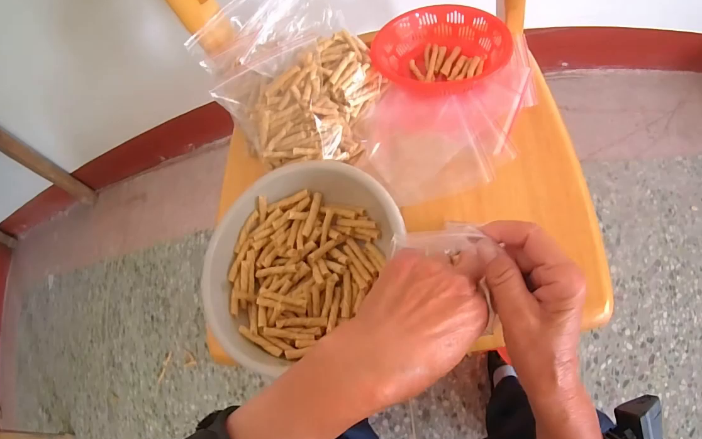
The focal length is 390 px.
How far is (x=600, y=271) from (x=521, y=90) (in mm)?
220

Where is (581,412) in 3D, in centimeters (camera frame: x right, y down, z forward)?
(14.0, 11.6, 18.5)

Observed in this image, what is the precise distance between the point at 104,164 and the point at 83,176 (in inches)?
4.57

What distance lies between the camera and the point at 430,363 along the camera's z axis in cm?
19.1

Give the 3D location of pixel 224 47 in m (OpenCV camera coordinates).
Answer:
(-0.168, -0.226, 0.453)

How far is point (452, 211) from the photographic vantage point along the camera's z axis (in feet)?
1.183

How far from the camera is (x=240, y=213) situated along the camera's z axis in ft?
1.221

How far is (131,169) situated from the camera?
3.748 ft

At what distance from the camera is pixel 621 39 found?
75.5cm

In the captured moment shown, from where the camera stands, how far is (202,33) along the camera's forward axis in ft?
1.377

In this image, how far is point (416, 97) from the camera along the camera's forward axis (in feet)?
1.435

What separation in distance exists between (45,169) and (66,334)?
1.740 ft

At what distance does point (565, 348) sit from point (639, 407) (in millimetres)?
93

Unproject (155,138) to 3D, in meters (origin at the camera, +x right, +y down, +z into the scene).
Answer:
(-0.586, -0.253, 1.041)

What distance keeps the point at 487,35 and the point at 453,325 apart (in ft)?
1.248

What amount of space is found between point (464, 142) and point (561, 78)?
697mm

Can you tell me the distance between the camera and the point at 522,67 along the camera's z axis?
1.333 ft

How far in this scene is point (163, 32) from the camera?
2.738ft
